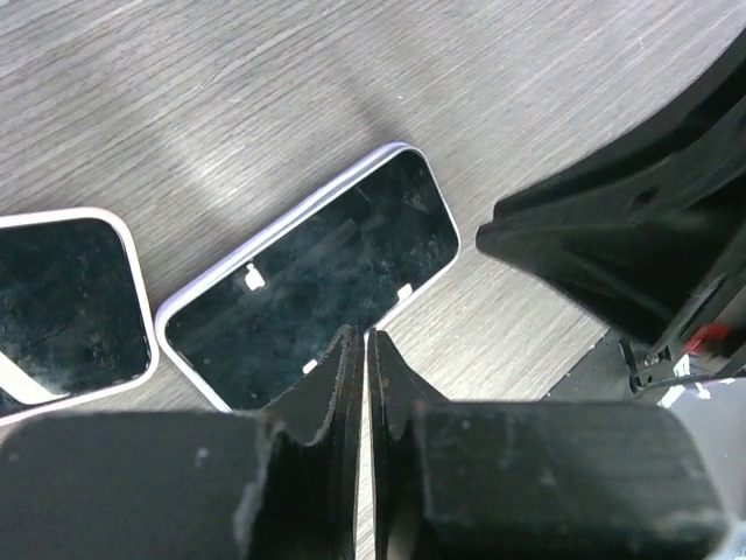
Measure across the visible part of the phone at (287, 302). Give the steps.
Physical span ≈ 14.8 cm
Edges: (186, 374), (441, 193)
Apparent span = √((441 − 186)² + (374 − 193)²) = 313 px
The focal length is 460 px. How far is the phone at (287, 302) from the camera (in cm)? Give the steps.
Depth = focal length × physical span ÷ apparent span = 460 × 14.8 ÷ 313 = 21.8 cm
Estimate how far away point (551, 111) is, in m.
0.281
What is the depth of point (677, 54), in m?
0.325
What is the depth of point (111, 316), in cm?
18.0
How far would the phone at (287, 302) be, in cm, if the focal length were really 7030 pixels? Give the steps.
Depth = focal length × physical span ÷ apparent span = 7030 × 14.8 ÷ 313 = 332.4 cm
